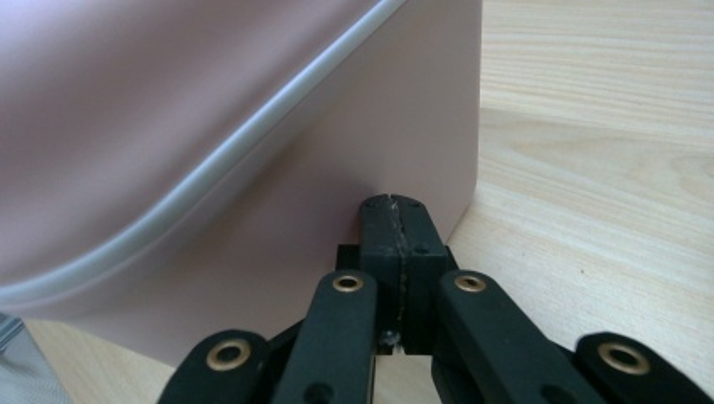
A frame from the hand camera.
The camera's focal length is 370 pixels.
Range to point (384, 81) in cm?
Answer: Roughly 8.8 centimetres.
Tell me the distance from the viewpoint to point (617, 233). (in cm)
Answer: Somewhere near 16.7 centimetres.
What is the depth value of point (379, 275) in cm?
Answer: Approximately 8.0 centimetres.
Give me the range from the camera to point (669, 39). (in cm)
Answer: I'd say 23.9 centimetres.
